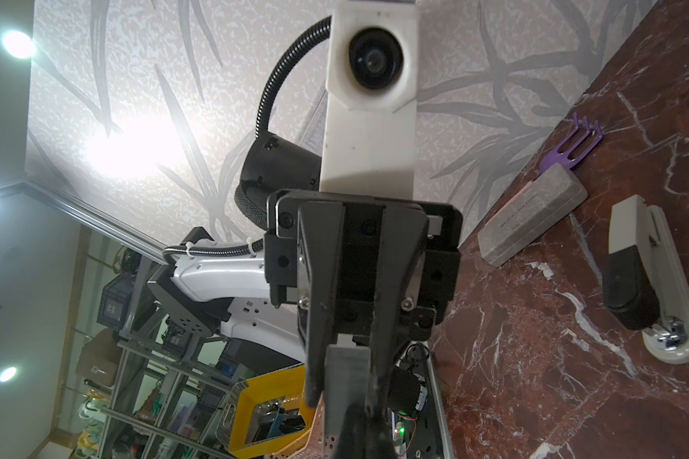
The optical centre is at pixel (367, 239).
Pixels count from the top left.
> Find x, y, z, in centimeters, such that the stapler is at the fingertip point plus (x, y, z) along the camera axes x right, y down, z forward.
(22.5, -2.2, 13.9)
